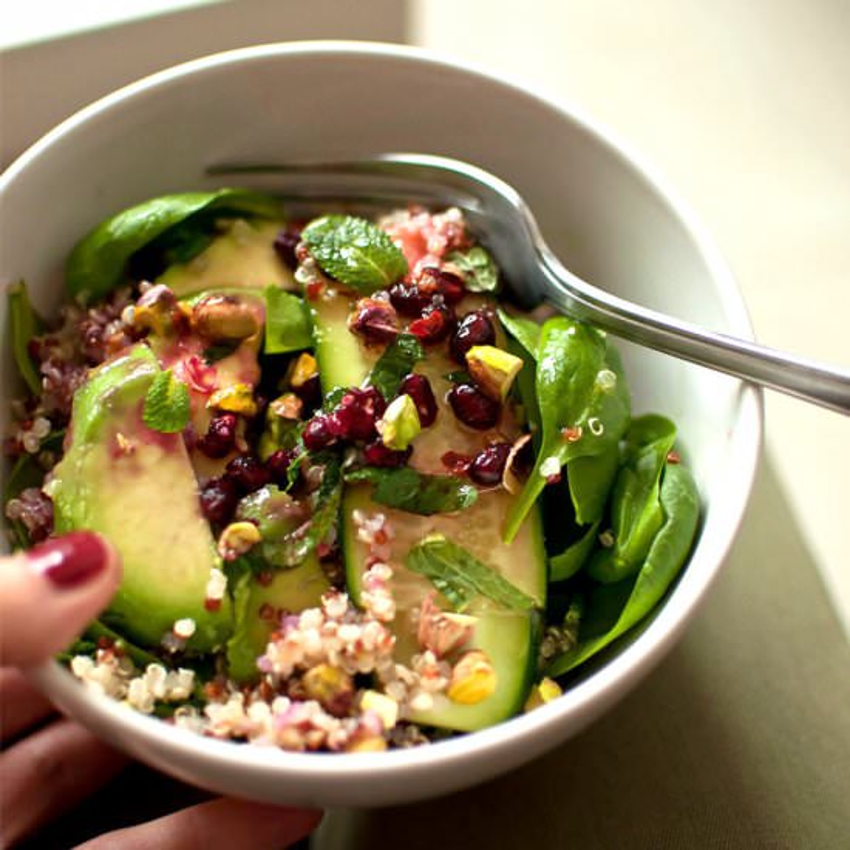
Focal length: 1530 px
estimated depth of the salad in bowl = 303 mm
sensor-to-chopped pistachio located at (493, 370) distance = 309 mm
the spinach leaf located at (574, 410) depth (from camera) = 310 mm
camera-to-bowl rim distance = 276 mm
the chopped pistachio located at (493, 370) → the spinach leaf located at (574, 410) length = 18 mm
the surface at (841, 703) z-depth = 340 mm
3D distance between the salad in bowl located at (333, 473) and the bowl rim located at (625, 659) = 69 mm
